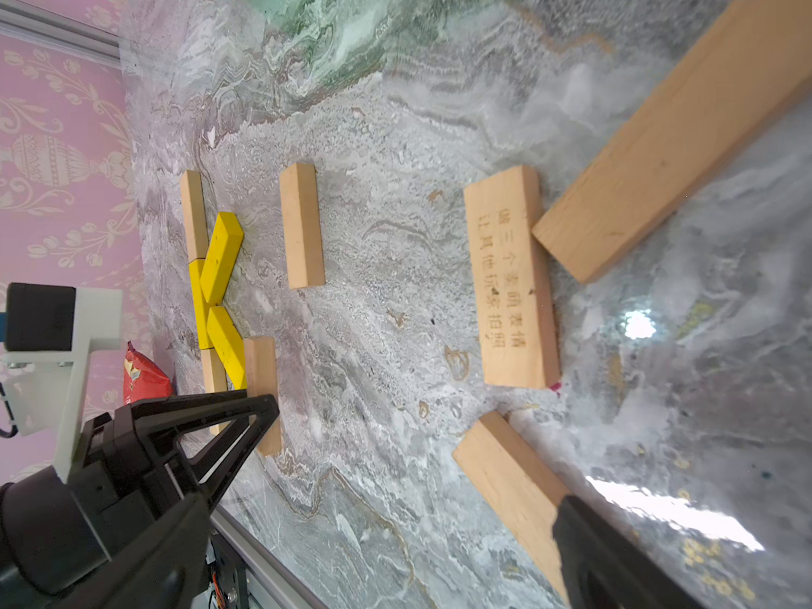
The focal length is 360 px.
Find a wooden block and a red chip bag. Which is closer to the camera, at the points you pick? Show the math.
Wooden block: at (772, 45), depth ≈ 8.2 cm
Red chip bag: at (148, 384), depth ≈ 53.0 cm
Comparison: 8.2 < 53.0
Closer: wooden block
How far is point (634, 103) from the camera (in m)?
0.113
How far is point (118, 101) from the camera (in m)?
0.677
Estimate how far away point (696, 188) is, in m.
0.100
